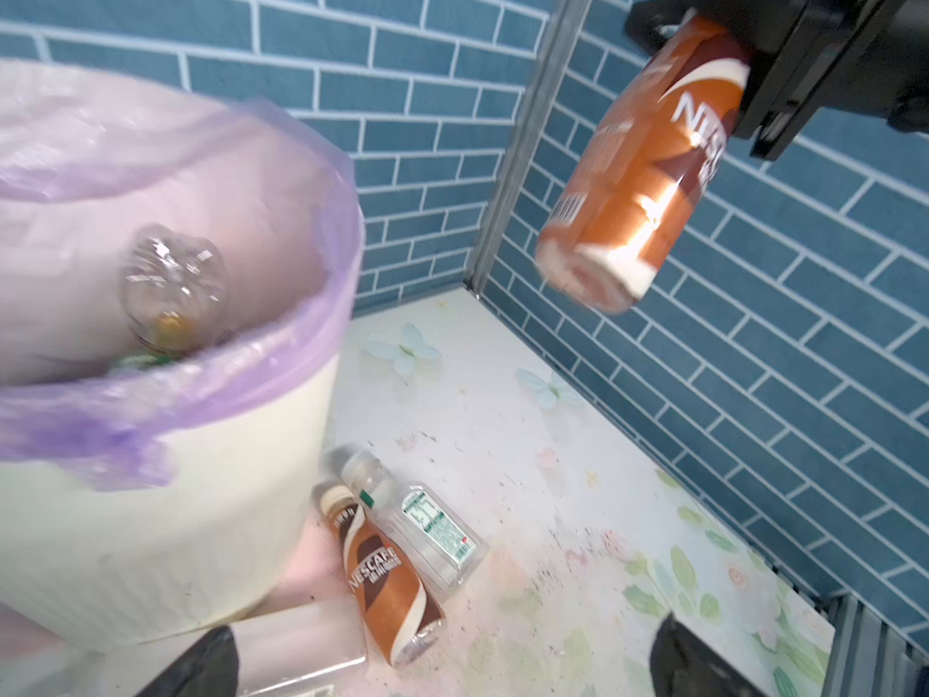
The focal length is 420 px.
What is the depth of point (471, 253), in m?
0.812
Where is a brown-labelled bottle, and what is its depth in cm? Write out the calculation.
Pixel: (656, 148)
Edges: (595, 132), (701, 193)
Apparent size = √((701 − 595)² + (193 − 132)²) = 122 px
Real size ≈ 5.5 cm
Distance from the camera = focal length × real size / apparent size = 420 × 5.5 / 122 = 18.9 cm
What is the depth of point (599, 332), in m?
0.714
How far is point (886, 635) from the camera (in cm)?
54.8
